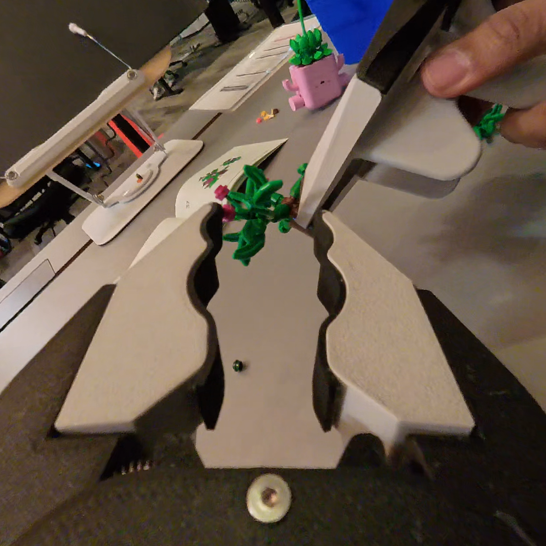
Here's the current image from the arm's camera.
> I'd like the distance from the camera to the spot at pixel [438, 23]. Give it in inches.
5 inches
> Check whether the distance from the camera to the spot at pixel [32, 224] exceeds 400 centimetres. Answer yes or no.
no
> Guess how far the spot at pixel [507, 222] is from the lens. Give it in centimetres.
21 centimetres
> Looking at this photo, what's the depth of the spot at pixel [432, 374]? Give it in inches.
3 inches
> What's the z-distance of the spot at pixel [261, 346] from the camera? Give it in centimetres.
26 centimetres
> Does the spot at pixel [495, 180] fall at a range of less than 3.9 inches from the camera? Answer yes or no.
no
